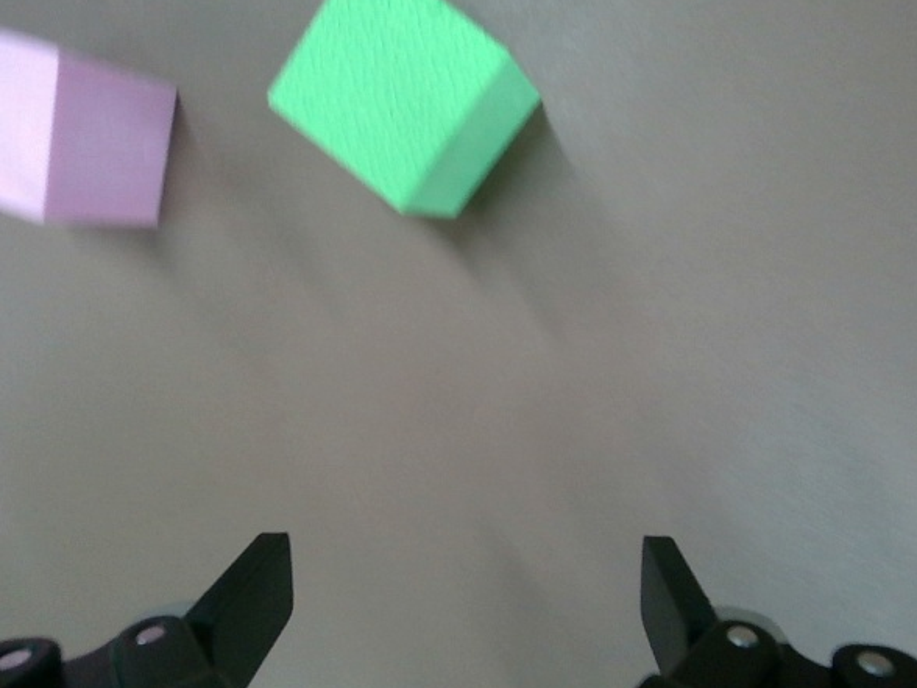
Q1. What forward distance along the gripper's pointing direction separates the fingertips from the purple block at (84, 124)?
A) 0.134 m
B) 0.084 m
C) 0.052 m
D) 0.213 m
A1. B

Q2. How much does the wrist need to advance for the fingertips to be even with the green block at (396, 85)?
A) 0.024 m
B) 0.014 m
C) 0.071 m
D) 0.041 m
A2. D

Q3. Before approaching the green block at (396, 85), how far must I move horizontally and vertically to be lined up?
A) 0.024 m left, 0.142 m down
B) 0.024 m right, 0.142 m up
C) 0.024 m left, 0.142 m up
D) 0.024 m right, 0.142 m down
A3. C

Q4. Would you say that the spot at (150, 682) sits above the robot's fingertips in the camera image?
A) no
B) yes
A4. A

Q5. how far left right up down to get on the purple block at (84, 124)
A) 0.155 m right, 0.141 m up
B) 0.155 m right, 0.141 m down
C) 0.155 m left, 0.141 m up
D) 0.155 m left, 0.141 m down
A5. C

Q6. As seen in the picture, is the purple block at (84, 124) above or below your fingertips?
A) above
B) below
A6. A

